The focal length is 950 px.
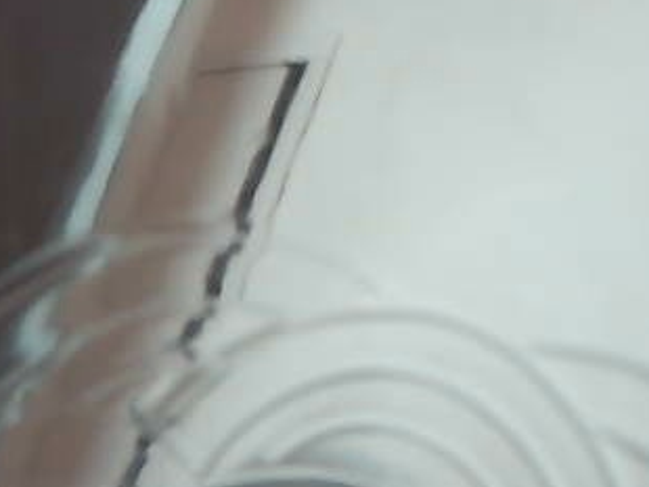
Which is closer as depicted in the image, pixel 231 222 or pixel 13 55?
pixel 231 222

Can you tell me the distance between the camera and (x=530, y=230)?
0.823 ft

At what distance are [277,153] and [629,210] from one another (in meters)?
0.169

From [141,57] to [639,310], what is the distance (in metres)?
0.330

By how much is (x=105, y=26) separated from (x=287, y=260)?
19.3 centimetres

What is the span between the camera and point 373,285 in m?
0.293

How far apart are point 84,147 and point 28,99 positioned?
3.5 centimetres

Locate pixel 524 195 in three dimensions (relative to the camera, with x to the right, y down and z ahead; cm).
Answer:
(5.5, -1.3, 25.8)

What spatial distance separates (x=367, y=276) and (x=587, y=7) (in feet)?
0.336

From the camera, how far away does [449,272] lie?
0.880 ft

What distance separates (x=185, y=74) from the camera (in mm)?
460

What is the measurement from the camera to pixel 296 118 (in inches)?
14.46

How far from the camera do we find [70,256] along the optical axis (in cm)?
45.2

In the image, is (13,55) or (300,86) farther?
(13,55)

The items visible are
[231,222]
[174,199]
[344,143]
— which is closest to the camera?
[344,143]

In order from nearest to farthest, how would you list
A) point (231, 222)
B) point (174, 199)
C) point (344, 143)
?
1. point (344, 143)
2. point (231, 222)
3. point (174, 199)

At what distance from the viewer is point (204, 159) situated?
1.346 ft

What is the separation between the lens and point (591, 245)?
0.233m

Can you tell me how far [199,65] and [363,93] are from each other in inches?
5.34

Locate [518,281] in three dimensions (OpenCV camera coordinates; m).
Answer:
(0.051, 0.010, 0.247)

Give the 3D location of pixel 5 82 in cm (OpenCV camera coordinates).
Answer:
(-14.0, -7.0, 43.7)

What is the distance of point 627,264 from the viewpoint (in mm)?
222
